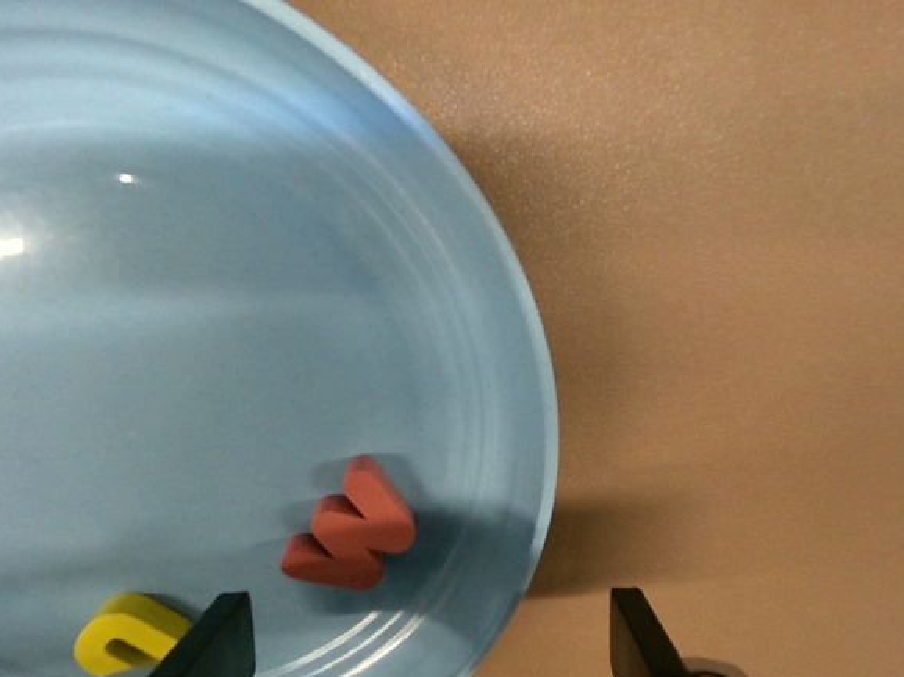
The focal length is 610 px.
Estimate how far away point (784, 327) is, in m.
0.154
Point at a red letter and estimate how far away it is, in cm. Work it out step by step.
Location: (349, 548)
Edge pixels: (317, 584), (395, 486)
Apparent size = sqrt((395 - 317)^2 + (584 - 486)^2) = 125 px
True size ≈ 3.3 cm
Distance = focal length * true size / apparent size = 610 * 3.3 / 125 = 16.1 cm
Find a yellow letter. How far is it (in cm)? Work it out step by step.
Location: (127, 632)
Edge pixels: (95, 676), (160, 601)
Apparent size = sqrt((160 - 95)^2 + (676 - 601)^2) = 99 px
True size ≈ 2.4 cm
Distance = focal length * true size / apparent size = 610 * 2.4 / 99 = 14.8 cm
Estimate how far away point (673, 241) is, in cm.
14.5
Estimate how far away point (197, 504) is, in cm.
15.2
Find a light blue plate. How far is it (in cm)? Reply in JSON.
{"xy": [204, 282], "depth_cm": 13.5}
